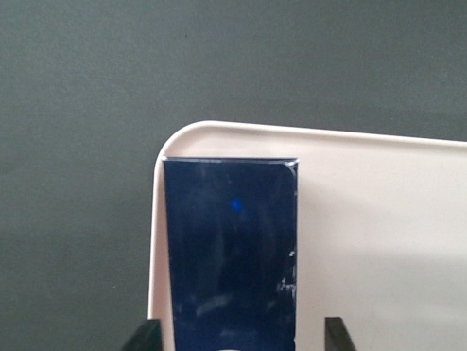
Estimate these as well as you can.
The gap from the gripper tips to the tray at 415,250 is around 13.4 cm.
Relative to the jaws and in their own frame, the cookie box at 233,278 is 0.1 cm left, 2.7 cm up and 1.5 cm back.
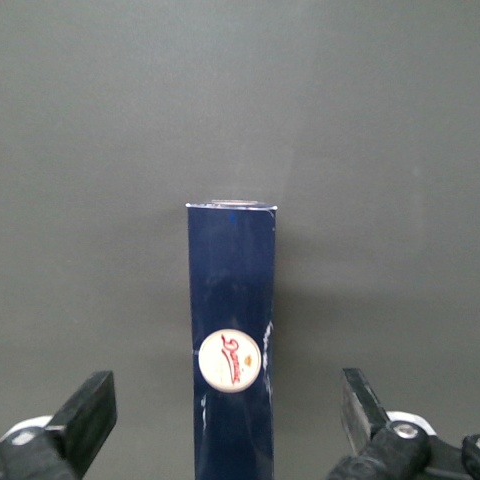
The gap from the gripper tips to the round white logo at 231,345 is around 3.7 cm.
